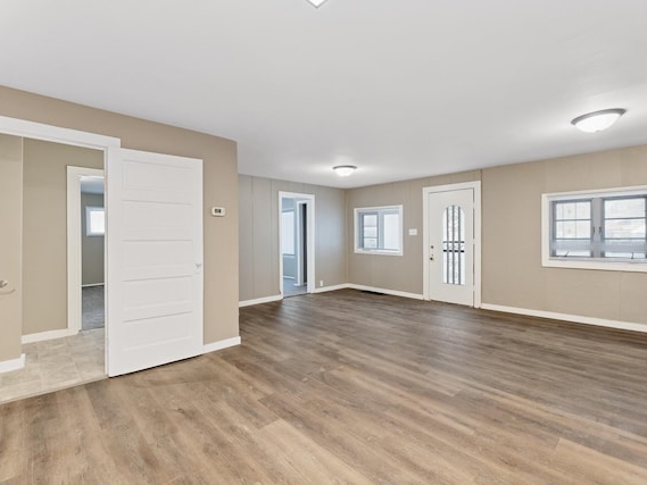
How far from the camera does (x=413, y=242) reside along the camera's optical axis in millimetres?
6619

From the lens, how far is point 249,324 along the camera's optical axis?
4705mm

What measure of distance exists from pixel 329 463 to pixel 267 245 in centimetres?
484

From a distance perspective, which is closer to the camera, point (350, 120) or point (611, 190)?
point (350, 120)

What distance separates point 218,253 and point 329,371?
180 centimetres

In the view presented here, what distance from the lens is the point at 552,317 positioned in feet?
15.9

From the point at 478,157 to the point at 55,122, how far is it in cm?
505

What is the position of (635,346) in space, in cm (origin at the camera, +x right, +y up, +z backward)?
(352, -118, -360)

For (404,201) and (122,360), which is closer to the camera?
(122,360)

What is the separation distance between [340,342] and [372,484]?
7.29 feet

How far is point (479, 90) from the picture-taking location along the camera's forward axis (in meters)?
2.57

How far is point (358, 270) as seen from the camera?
25.2ft

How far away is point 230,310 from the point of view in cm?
376

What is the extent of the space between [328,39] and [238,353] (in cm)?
310

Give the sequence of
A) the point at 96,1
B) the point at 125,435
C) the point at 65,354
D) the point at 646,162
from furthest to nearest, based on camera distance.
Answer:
the point at 646,162 > the point at 65,354 > the point at 125,435 > the point at 96,1

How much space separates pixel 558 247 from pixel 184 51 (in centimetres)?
543

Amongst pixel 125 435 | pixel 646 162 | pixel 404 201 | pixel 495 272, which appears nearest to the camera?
pixel 125 435

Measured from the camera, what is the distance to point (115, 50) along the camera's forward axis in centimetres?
198

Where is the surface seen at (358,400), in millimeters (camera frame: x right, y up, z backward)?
(279, -1255, -2508)

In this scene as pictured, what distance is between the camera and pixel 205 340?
353 centimetres

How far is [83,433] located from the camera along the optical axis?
2.08 meters

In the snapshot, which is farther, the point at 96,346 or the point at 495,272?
the point at 495,272

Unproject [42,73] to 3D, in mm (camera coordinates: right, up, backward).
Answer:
(-2022, 1219, -2253)
